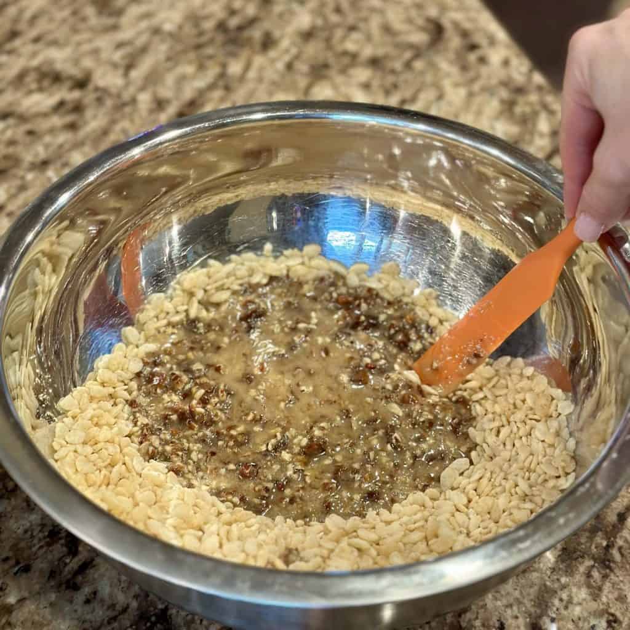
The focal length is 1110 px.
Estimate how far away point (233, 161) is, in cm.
61.9
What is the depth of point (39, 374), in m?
0.546
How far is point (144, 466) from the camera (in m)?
0.545
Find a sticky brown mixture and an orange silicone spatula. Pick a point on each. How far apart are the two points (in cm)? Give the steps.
Sticky brown mixture: at (298, 402), depth ≈ 58.7 cm
Orange silicone spatula: at (496, 314), depth ≈ 58.1 cm
Gap across the image ≈ 11.4 cm
Depth gap = 58.7 − 58.1 = 0.6 cm
Distance = √(gap across the image² + depth gap²) = √(11.4² + 0.6²) = 11.4 cm
